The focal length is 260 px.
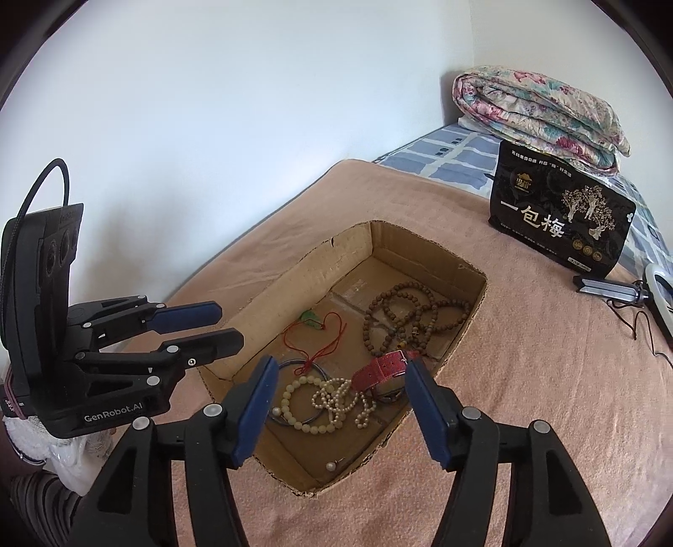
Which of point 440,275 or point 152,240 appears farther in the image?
point 152,240

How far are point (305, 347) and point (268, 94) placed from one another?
42.1 centimetres

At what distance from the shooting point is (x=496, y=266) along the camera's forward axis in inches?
12.27

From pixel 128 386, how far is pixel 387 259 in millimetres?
305

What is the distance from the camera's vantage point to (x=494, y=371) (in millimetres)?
223

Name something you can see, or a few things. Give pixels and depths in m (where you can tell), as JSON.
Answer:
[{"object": "black snack bag", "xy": [559, 222]}, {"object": "pale bead bracelet", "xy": [294, 404]}, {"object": "open cardboard box", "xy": [294, 269], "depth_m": 0.272}, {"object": "folded floral quilt", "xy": [538, 110]}, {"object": "brown bead necklace", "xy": [403, 319]}, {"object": "red watch strap", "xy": [378, 368], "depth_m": 0.190}]

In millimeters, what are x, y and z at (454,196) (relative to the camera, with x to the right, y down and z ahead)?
(216, -180, 425)

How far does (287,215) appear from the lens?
451mm

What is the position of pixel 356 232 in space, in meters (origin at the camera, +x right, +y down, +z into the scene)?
(0.021, -0.073, 0.307)

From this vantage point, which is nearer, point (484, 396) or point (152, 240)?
point (484, 396)

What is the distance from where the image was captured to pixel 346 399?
0.23 metres

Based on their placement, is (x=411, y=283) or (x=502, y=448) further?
(x=411, y=283)

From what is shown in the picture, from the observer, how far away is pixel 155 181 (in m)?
0.29

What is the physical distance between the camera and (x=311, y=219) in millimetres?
432

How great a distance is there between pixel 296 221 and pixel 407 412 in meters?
0.36

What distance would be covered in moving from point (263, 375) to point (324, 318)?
0.20 meters

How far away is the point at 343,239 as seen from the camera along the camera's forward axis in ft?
0.99

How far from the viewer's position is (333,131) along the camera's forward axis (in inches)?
19.31
